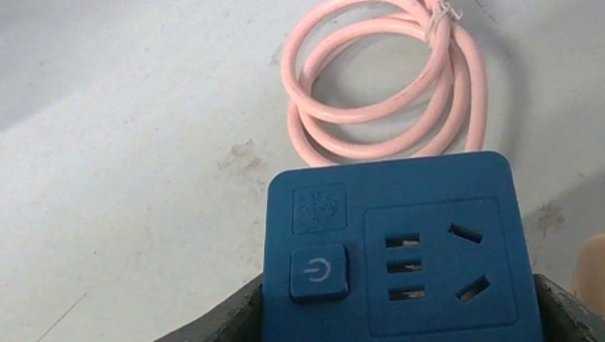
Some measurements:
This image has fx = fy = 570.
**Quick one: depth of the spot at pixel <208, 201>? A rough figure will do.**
28 centimeters.

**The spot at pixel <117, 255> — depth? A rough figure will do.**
28 centimeters.

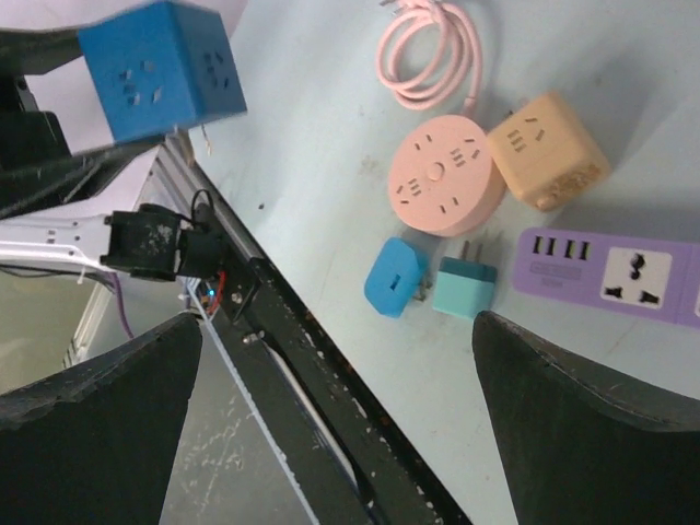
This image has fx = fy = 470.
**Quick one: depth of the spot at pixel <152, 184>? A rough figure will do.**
83 centimeters.

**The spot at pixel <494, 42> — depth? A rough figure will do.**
41 centimeters.

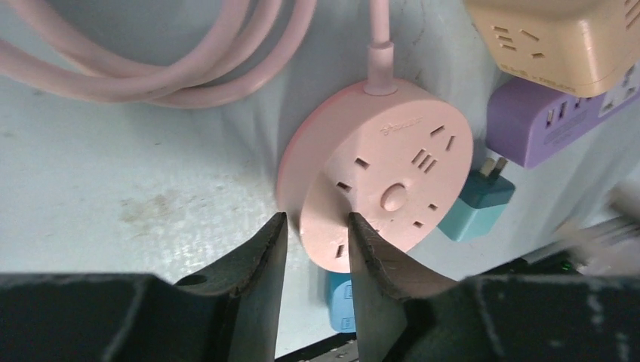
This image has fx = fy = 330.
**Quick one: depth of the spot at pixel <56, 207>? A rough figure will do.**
12 centimeters.

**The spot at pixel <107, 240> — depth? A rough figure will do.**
13 centimeters.

